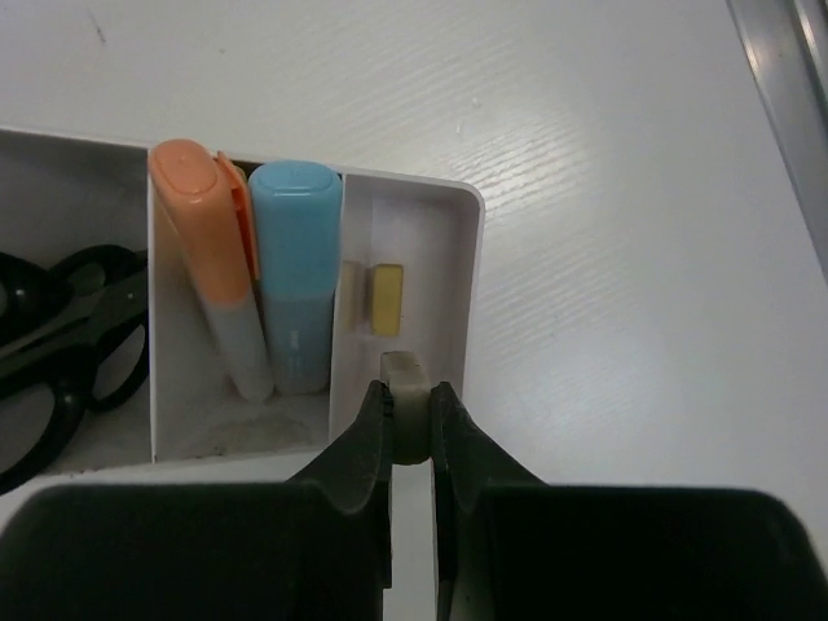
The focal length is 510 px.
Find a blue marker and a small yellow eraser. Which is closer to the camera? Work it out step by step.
Blue marker: at (298, 194), depth ~ 12.5 cm
Small yellow eraser: at (386, 291), depth ~ 23.6 cm
Depths: 12.5 < 23.6
Closer to the camera: blue marker
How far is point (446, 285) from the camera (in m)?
0.252
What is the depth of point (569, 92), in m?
0.242
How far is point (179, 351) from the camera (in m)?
0.158
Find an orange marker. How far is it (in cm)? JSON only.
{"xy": [197, 186], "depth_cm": 11.1}
